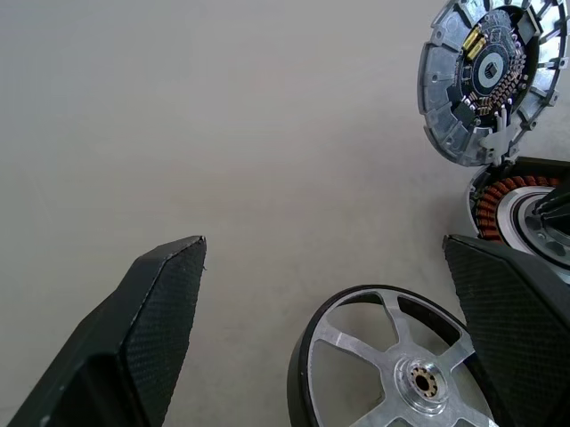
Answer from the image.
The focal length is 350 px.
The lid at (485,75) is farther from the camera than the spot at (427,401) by 4.8 cm.
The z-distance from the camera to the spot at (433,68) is 12.8 cm.
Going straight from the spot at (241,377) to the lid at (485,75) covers 15.1 cm.
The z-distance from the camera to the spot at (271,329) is 13.2 cm.
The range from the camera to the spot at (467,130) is 14.8 cm.
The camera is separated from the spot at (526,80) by 15.3 cm.
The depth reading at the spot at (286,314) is 13.7 cm.
